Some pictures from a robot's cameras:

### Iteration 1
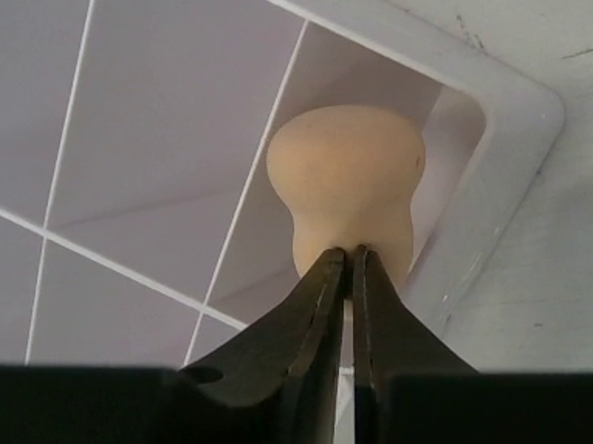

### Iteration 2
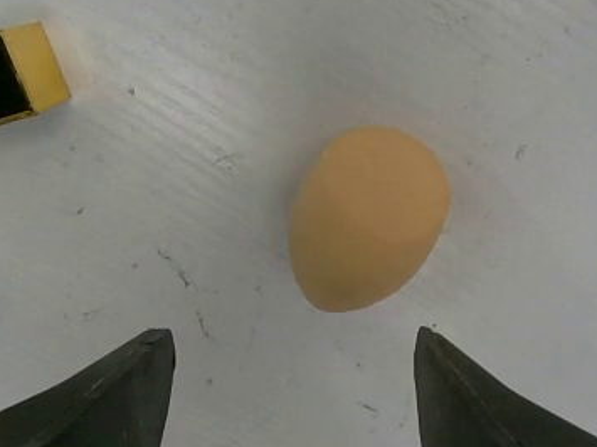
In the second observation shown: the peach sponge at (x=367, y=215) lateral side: right
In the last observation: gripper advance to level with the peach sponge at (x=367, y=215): 4 centimetres
